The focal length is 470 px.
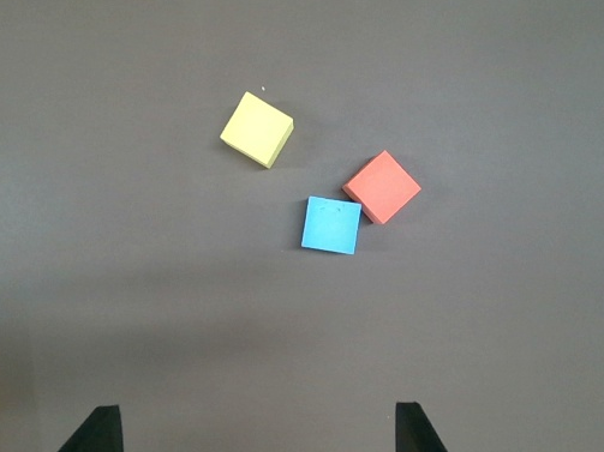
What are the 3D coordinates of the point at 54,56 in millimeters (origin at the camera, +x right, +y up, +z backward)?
(-313, 214, -583)

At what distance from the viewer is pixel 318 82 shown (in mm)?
585

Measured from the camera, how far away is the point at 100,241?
58.9 centimetres

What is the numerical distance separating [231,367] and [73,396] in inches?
8.38

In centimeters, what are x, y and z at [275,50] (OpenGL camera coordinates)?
(-3.3, 21.8, -58.4)

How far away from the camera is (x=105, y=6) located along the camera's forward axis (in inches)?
22.88

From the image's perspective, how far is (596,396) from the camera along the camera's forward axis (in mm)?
597

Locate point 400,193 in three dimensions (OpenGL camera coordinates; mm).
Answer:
(111, 36, -531)

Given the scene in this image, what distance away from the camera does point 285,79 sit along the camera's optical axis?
1.919 feet

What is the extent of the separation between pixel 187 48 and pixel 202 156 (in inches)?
5.33

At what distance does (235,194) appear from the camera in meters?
0.588

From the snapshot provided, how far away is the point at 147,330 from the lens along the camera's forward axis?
0.592 m

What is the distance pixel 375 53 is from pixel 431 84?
0.263 ft

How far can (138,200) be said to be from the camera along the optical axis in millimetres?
588

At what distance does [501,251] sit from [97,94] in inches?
21.56

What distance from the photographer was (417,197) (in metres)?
0.590

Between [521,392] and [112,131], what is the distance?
24.53 inches

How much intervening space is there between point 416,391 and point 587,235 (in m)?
0.294
